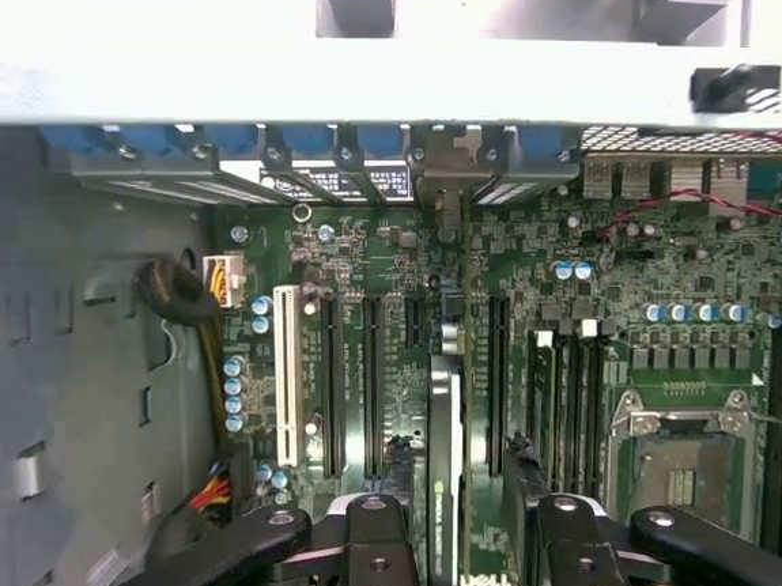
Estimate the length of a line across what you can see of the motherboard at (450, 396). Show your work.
Real span ≈ 27.3 cm
Opposite edges: (227, 422), (770, 360)
Apparent span = √((770 − 227)² + (422 − 360)²) = 547 px
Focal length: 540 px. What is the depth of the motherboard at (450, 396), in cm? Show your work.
Distance = focal length × real span ÷ apparent span = 540 × 27.3 ÷ 547 = 27.0 cm
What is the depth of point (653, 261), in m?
0.263
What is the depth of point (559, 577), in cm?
8.2
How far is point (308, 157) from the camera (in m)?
0.148
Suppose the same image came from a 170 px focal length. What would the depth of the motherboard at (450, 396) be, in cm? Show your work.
Distance = focal length × real span ÷ apparent span = 170 × 27.3 ÷ 547 = 8.5 cm
